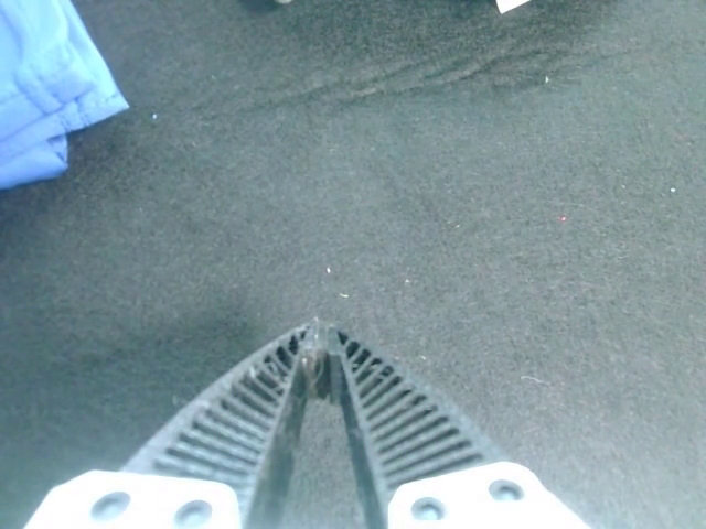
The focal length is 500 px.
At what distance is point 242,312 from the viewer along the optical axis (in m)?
0.156

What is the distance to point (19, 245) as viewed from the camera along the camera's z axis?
153mm

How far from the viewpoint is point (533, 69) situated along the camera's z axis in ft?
0.662

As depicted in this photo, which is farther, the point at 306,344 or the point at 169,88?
the point at 169,88

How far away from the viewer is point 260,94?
180mm

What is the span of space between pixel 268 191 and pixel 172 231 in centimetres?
3.4

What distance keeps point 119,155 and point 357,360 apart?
0.366 ft

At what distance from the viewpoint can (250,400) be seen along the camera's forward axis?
98 mm

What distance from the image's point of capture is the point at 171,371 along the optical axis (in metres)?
0.148

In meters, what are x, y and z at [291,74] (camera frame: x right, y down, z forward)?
(-0.027, -0.071, 0.185)

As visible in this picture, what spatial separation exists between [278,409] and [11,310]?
4.00 inches

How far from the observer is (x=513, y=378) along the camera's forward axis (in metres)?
0.162

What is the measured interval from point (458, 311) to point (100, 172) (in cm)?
12.6

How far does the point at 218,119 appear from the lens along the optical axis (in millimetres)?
175

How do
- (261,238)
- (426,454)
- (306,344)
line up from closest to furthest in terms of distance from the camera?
(426,454) → (306,344) → (261,238)

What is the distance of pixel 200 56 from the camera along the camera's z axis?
0.595 feet

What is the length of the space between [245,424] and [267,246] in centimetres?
8.0

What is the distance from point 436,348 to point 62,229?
0.124 meters

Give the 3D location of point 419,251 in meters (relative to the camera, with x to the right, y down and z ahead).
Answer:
(0.019, -0.004, 0.171)

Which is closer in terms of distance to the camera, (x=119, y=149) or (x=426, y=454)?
(x=426, y=454)

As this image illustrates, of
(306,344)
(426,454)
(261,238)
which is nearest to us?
(426,454)

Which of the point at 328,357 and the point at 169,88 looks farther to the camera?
the point at 169,88

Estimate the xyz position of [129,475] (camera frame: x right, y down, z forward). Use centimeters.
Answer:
(-3.6, 3.2, 7.6)
